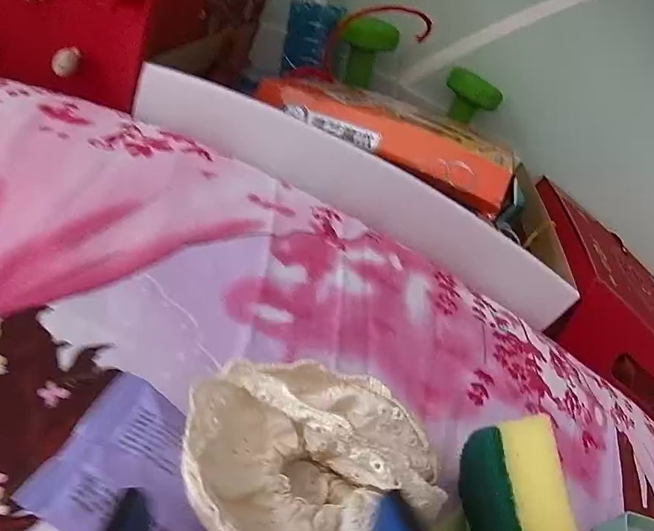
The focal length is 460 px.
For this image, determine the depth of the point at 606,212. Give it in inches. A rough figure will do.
25
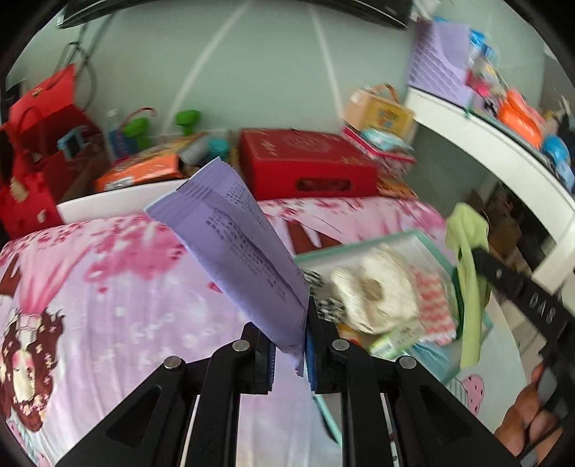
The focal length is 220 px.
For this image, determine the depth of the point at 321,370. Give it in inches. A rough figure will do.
3
